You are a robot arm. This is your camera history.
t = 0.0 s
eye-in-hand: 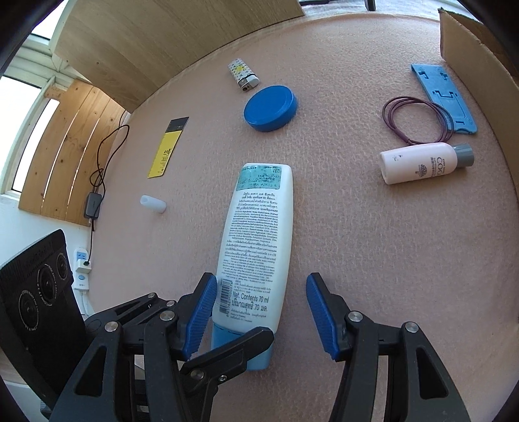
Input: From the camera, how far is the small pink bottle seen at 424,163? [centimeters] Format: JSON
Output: {"estimate_cm": 8.2}
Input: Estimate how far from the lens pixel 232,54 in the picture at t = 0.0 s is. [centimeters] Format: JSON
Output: {"estimate_cm": 23.6}
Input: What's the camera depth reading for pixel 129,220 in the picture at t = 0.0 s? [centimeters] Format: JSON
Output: {"estimate_cm": 27.4}
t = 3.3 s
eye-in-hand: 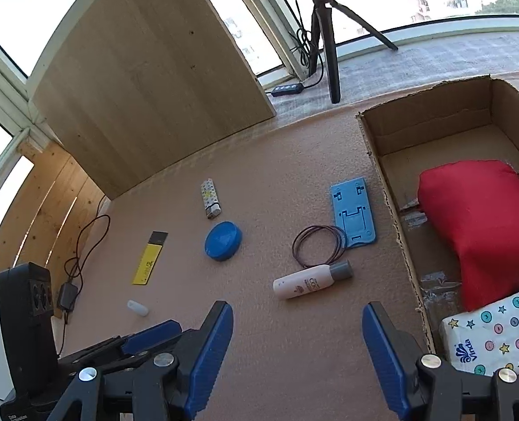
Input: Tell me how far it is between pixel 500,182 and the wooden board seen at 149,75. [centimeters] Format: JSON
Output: {"estimate_cm": 54.3}
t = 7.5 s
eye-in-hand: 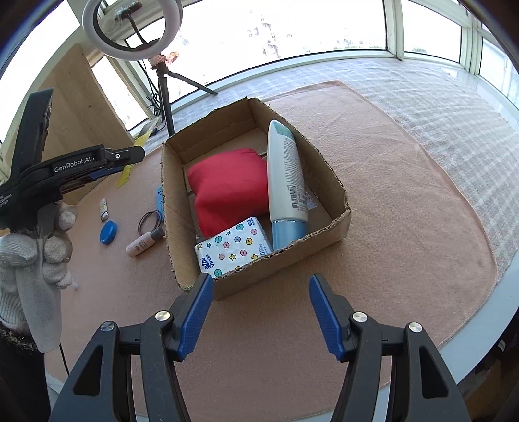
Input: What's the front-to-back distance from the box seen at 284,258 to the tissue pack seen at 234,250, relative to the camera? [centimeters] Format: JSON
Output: {"estimate_cm": 3.0}
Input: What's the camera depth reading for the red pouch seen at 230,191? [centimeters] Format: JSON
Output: {"estimate_cm": 20.5}
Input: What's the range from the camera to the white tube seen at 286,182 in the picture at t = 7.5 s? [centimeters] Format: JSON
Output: {"estimate_cm": 18.0}
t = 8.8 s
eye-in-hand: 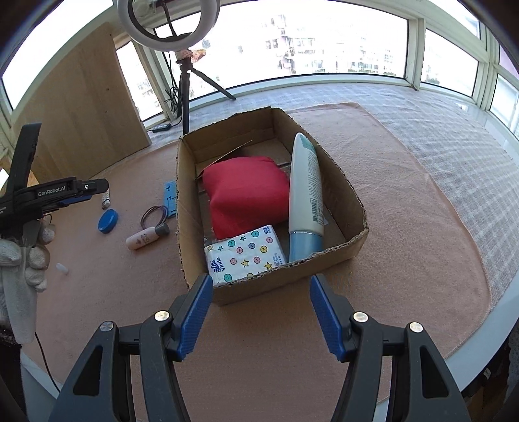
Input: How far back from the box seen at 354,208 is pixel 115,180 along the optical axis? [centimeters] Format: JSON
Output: {"estimate_cm": 21.2}
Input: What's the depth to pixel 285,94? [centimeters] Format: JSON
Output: {"estimate_cm": 46.9}
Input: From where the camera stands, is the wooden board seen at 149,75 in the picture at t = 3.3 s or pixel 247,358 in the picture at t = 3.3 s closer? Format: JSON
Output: {"estimate": "pixel 247,358 in the picture at t = 3.3 s"}
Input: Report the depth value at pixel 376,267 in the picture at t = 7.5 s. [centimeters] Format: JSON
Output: {"estimate_cm": 17.9}
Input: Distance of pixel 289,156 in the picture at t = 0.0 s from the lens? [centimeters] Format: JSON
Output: {"estimate_cm": 14.8}
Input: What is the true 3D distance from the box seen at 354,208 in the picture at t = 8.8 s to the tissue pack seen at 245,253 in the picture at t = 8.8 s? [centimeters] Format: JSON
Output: {"estimate_cm": 11.4}
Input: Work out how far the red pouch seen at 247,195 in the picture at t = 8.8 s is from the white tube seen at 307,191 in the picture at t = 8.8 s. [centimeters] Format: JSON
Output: {"estimate_cm": 6.2}
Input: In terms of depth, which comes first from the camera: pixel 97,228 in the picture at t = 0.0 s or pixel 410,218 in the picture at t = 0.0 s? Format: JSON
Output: {"estimate": "pixel 410,218 in the picture at t = 0.0 s"}
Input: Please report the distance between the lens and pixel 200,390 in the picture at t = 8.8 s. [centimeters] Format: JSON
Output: {"estimate_cm": 14.9}
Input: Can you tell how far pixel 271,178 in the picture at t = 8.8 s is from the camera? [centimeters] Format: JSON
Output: {"estimate_cm": 22.5}
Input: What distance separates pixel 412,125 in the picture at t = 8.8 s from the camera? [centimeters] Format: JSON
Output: {"estimate_cm": 33.0}
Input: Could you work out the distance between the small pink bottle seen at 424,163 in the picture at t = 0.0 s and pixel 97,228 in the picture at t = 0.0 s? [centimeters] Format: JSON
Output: {"estimate_cm": 59.9}
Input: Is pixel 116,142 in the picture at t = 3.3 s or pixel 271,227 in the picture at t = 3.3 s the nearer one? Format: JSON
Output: {"estimate": "pixel 271,227 in the picture at t = 3.3 s"}
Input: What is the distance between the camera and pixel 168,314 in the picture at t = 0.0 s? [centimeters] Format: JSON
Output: {"estimate_cm": 7.5}
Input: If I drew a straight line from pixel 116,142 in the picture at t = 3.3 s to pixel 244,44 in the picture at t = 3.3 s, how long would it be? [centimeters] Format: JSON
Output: {"estimate_cm": 35.8}
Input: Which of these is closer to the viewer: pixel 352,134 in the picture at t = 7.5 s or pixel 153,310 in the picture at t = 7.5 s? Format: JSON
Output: {"estimate": "pixel 153,310 in the picture at t = 7.5 s"}
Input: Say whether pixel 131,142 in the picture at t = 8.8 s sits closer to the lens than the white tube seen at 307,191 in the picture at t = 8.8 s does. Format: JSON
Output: {"estimate": false}
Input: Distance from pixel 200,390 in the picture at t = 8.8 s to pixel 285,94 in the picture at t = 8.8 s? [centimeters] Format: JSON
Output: {"estimate_cm": 64.0}
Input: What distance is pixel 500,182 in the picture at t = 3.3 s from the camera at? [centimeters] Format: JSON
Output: {"estimate_cm": 14.9}
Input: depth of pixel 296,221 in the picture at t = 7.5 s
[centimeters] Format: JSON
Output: {"estimate_cm": 17.6}
